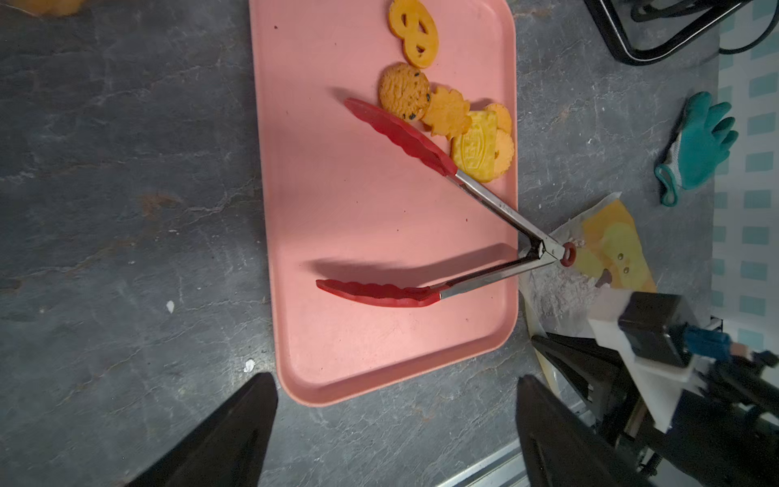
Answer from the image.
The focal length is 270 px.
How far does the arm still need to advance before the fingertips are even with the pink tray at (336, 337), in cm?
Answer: Roughly 8.8 centimetres ahead of the tips.
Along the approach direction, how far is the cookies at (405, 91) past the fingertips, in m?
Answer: Still 0.167 metres.
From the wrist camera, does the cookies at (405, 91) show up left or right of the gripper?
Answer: Right, as far as I can tell.
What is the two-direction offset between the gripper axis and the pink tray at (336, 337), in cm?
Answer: It's 4.1 centimetres to the left and 6.8 centimetres down.
